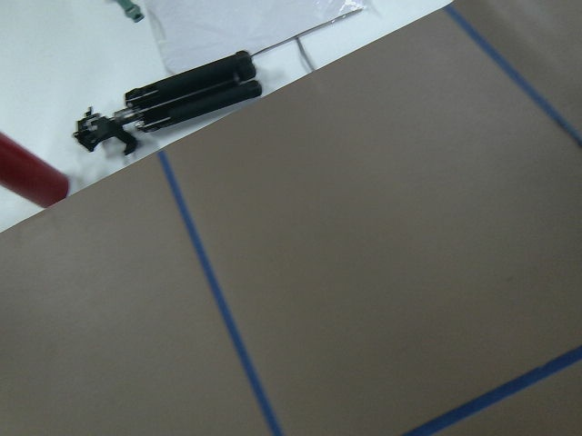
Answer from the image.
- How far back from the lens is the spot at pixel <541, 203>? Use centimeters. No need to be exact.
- 41 cm.
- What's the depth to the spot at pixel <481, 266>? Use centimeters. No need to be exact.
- 39 cm.
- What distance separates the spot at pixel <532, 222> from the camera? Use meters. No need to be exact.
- 0.40 m.
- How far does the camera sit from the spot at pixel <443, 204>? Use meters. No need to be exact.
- 0.42 m.
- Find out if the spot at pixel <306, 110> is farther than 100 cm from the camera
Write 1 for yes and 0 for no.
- 0
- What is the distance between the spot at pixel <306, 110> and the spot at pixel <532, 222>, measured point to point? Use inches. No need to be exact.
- 11 in.
